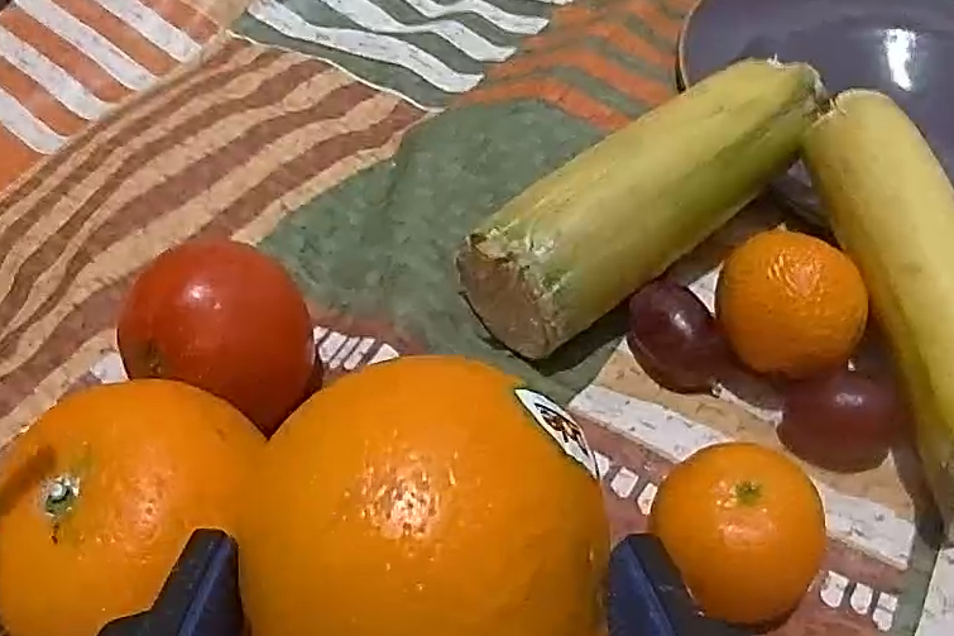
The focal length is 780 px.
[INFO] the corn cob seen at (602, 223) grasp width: 1.3 inches
